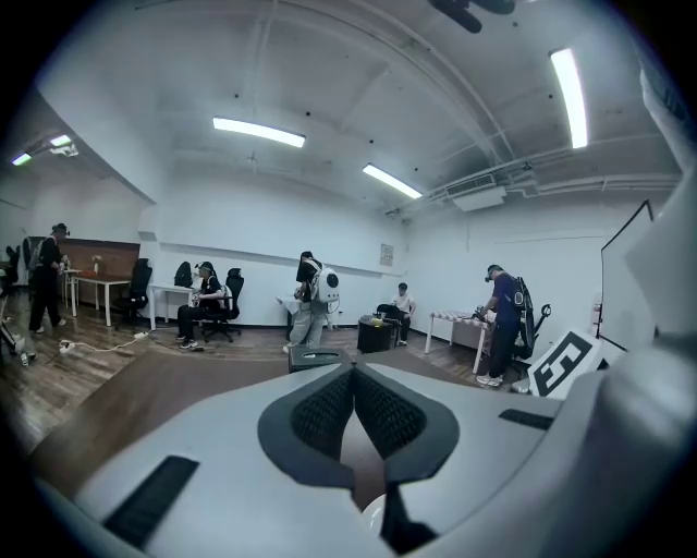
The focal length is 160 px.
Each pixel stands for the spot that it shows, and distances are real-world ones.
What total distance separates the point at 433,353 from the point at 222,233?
489.6 centimetres

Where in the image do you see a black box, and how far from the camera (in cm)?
[318, 359], 54.1 cm

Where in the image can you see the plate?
(373, 513)

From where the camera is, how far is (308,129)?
222.4cm

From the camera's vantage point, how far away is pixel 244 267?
3090 millimetres

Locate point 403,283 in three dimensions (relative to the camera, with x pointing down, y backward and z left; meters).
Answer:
(0.114, -3.718, -1.179)

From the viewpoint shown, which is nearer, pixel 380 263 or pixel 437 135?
pixel 437 135

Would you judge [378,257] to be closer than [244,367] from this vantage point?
No

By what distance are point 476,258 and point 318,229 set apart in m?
3.687

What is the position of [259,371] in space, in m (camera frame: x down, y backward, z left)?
(0.362, -0.548, 0.364)

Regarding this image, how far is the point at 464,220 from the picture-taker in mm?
3432

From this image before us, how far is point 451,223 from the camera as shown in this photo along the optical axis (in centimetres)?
373.6

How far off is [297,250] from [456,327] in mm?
4043

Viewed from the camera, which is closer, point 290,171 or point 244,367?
point 244,367

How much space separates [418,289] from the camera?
446.6 centimetres

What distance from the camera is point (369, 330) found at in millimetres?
2771

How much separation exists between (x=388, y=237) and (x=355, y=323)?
2.625 m

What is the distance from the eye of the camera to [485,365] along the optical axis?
2251 millimetres

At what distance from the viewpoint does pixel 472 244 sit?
10.722ft
